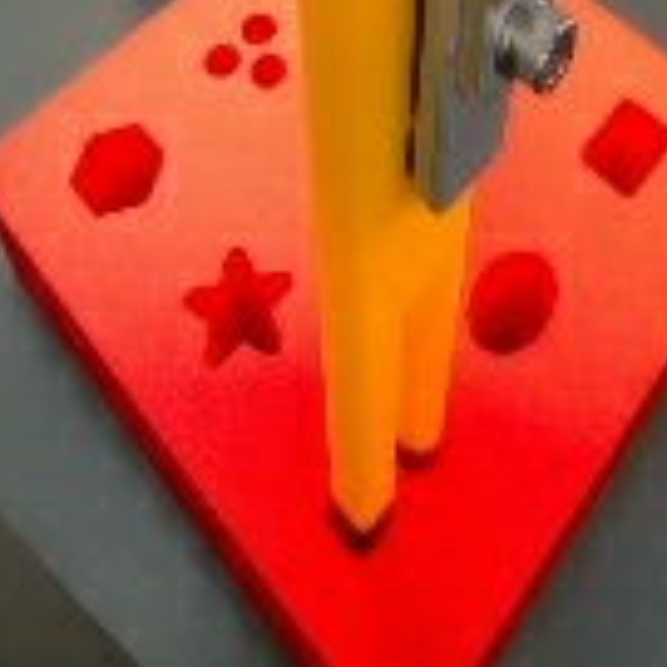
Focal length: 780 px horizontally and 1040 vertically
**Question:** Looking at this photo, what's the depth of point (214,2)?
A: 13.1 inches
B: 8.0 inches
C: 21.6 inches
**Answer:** A

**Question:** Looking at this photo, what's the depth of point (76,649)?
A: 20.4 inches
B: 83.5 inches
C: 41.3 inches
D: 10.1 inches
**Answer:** D

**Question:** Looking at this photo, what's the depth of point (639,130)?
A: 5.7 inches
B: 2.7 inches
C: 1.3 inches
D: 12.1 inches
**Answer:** D

